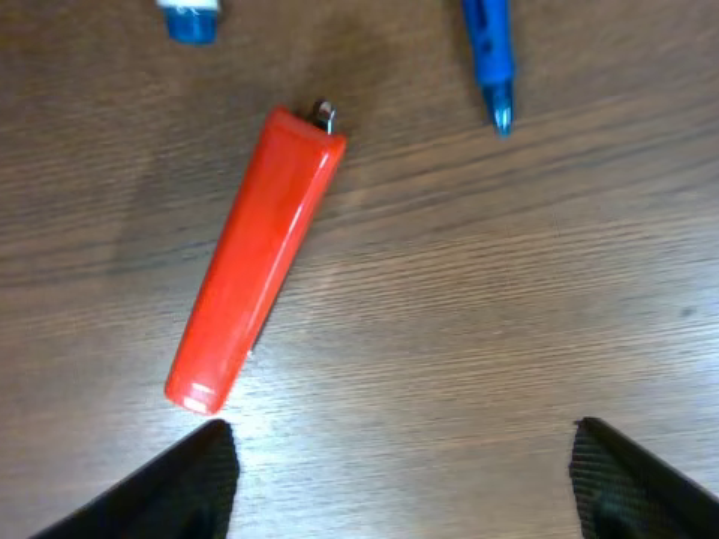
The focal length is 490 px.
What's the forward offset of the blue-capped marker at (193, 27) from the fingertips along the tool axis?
8.3cm.

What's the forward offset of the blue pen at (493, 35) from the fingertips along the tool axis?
8.0cm.

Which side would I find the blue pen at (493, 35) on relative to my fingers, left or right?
Right.

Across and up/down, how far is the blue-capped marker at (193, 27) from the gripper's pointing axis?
6.1cm to the left / 7.4cm up.

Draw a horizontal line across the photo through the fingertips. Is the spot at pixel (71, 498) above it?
No.

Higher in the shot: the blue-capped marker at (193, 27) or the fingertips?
The blue-capped marker at (193, 27).

